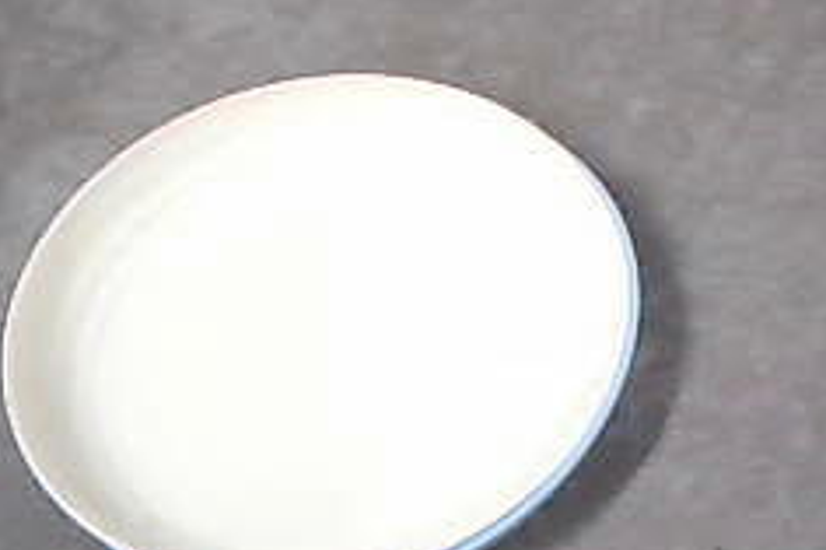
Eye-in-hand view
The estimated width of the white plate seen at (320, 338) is 194 mm.
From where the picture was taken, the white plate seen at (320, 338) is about 526 mm away.
